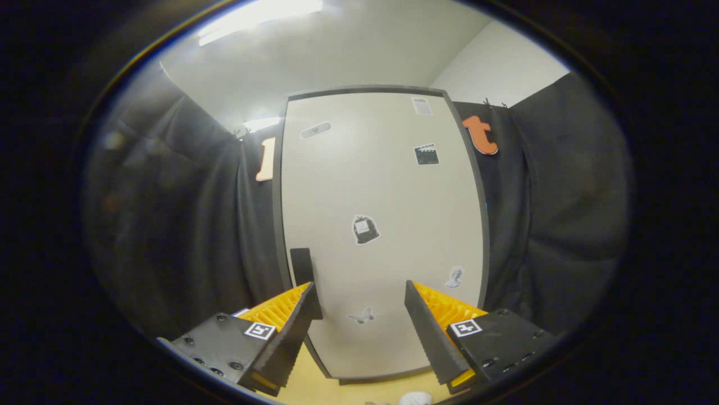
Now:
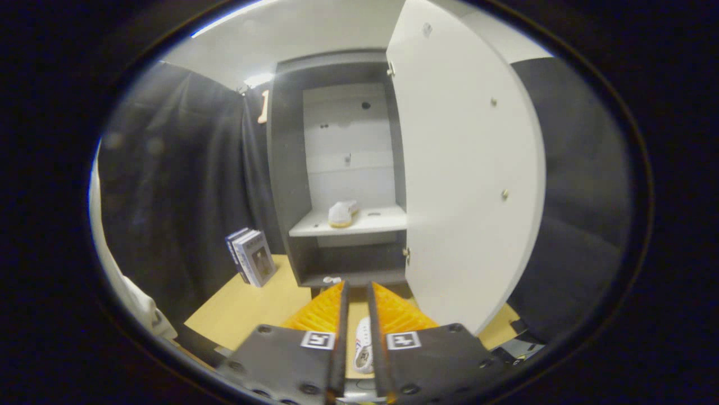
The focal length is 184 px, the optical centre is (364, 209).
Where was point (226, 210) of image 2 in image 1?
[219, 283]
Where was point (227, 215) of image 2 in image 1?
[221, 290]
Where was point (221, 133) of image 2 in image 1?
[212, 186]
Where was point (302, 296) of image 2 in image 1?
[318, 379]
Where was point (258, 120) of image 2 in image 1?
[256, 177]
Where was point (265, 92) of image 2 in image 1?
[266, 140]
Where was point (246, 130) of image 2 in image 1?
[242, 188]
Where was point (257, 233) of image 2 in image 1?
hidden
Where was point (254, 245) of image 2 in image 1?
hidden
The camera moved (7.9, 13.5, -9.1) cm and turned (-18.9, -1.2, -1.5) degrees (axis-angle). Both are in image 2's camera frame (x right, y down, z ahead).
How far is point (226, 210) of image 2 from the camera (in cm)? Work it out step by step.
Same point in image 1: (219, 283)
Lens distortion: too large to triangulate
Depth by eye ≈ 77.4 cm
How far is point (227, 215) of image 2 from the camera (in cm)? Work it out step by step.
Same point in image 1: (221, 290)
Lens distortion: too large to triangulate
Depth by eye ≈ 78.0 cm
